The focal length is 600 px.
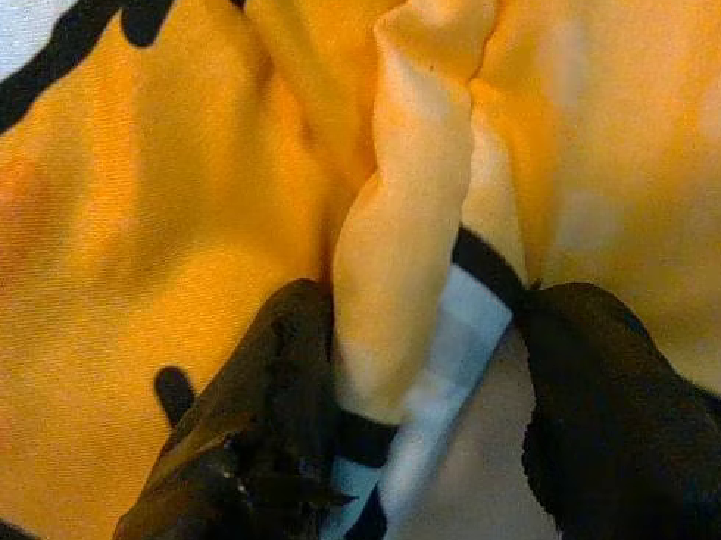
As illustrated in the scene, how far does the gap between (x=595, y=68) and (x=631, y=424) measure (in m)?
0.05

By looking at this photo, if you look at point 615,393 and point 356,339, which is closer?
point 615,393

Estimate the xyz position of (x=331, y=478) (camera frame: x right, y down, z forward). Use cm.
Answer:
(-0.4, 3.2, 9.3)

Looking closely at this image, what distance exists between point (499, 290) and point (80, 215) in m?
0.06

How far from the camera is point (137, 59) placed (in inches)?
3.47

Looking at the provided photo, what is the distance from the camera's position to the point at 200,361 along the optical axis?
95 millimetres

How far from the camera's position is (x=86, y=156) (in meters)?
0.09

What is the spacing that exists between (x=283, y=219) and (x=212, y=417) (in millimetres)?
36

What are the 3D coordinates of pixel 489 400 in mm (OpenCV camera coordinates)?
(21, 22, 98)

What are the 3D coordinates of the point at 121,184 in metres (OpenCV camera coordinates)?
(-0.035, -0.013, 0.090)

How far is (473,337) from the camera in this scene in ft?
0.30

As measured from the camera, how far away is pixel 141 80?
88 millimetres

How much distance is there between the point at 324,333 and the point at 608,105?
5.2cm

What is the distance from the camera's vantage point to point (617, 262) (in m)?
0.09

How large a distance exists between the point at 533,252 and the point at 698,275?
0.03m

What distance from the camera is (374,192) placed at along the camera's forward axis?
8.4 centimetres

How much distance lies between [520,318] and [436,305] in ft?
0.05

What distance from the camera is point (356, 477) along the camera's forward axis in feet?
0.31

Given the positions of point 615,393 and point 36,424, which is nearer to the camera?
point 615,393

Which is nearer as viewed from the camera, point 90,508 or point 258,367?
point 258,367

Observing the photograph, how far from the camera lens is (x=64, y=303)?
0.303ft
